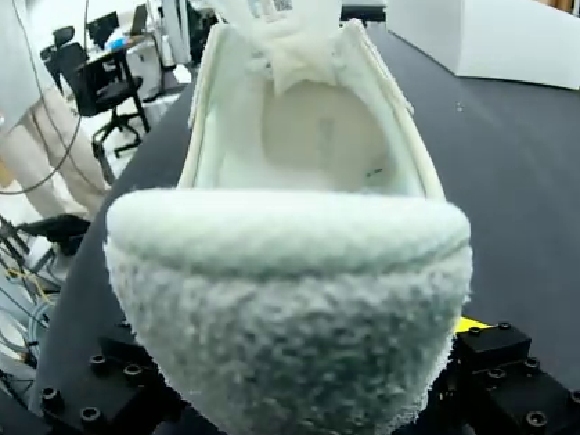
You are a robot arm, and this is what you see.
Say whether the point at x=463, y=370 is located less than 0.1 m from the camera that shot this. yes
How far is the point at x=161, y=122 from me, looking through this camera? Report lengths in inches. 13 in
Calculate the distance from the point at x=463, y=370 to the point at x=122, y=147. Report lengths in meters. 2.26 m
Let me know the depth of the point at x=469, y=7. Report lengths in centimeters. 25 cm
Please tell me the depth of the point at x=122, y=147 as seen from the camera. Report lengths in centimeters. 185 cm
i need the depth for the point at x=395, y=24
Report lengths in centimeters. 52 cm
